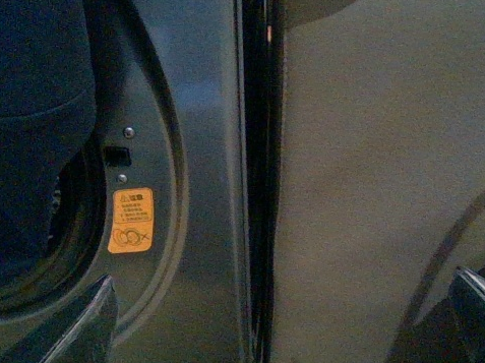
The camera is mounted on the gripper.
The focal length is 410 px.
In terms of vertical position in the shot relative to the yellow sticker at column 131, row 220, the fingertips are further down.
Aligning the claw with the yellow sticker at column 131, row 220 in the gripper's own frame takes 95 millimetres to the left and 111 millimetres down.
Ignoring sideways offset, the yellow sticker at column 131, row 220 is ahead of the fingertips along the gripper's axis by 188 millimetres.
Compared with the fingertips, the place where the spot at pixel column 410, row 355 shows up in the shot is lower.
